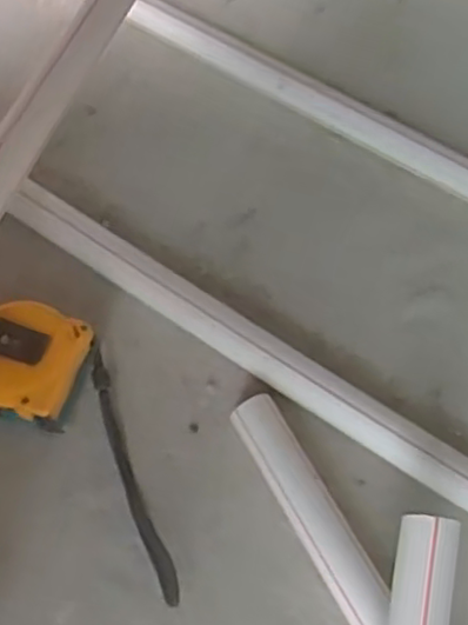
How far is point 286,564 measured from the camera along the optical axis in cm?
40.9

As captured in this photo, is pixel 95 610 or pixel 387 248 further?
pixel 387 248

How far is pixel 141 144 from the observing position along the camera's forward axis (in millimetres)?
547

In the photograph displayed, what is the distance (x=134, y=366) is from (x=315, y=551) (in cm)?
15.1

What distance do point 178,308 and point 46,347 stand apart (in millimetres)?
81

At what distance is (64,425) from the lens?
434mm

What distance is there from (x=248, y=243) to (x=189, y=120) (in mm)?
111

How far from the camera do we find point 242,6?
630 millimetres

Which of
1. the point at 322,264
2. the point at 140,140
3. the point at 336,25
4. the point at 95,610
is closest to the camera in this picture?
the point at 95,610

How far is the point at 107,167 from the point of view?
53.6cm

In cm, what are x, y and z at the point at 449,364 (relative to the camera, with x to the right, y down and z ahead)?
(13.2, 3.2, 47.1)

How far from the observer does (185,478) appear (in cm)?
43.2

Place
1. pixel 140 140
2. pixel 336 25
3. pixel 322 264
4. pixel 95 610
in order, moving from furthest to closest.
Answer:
pixel 336 25 > pixel 140 140 > pixel 322 264 > pixel 95 610

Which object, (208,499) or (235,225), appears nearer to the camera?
(208,499)

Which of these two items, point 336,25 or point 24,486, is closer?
point 24,486

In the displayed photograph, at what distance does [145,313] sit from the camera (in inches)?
18.63

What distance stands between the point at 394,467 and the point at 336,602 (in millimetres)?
79

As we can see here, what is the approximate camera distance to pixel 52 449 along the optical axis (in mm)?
432

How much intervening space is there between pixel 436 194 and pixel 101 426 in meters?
0.27

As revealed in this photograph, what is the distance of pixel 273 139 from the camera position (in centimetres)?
54.8

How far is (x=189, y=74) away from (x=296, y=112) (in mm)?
85

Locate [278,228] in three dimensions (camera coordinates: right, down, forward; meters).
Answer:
(0.030, -0.056, 0.517)

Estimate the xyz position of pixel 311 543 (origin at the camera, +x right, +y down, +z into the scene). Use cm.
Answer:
(4.0, 12.0, 40.2)
